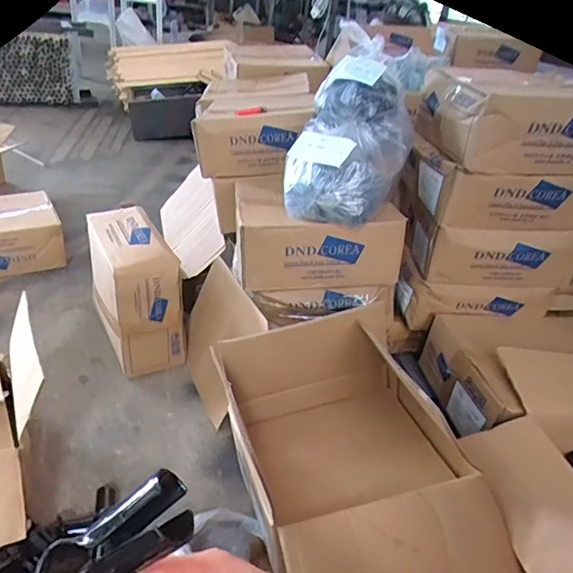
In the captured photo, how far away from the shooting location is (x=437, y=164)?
0.972m

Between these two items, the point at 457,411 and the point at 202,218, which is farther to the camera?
the point at 202,218

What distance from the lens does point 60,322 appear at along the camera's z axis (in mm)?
1271

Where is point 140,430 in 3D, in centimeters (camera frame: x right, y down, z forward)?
(-29.8, 29.3, 99.9)

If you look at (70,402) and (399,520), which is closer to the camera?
(399,520)

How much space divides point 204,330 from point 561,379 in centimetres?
73.4

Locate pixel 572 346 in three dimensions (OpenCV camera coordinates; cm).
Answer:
(69.4, 14.7, 118.9)

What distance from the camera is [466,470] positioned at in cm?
72.3

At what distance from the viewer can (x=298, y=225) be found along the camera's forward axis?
934 mm

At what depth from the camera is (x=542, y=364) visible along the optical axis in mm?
870

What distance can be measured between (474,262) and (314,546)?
2.087 feet

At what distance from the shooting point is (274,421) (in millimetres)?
884

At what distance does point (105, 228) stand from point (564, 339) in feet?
3.702

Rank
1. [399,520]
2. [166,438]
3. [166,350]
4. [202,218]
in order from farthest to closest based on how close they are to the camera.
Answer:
[202,218], [166,350], [166,438], [399,520]

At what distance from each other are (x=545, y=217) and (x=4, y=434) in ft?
3.507

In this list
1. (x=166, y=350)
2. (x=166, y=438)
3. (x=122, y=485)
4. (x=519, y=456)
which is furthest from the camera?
(x=166, y=350)

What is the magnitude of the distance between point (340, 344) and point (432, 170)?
0.407m

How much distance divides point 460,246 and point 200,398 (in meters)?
0.641

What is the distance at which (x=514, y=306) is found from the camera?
105.7 centimetres

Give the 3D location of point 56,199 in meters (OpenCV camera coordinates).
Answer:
(-1.054, -0.398, 2.245)

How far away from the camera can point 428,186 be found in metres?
1.026

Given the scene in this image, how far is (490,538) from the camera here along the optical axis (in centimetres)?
65.2

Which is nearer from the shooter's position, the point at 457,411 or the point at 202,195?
the point at 457,411
